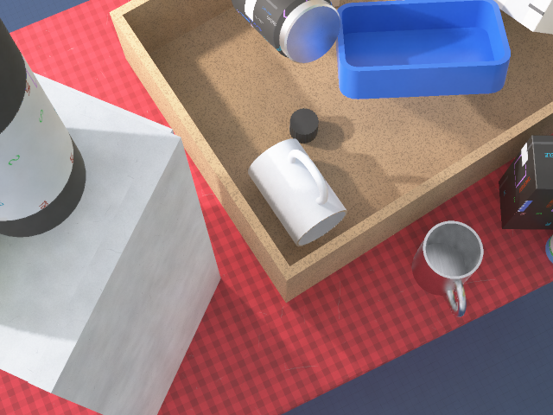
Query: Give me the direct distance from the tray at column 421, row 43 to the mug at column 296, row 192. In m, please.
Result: 0.246 metres.
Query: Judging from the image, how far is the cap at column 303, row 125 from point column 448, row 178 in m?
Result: 0.212 metres.
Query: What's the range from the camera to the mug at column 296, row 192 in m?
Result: 1.019 metres.
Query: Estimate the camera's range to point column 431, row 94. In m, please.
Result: 1.008 metres.
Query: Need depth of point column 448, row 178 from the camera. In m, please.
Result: 0.978 metres.
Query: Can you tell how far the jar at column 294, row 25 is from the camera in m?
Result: 0.967 metres.
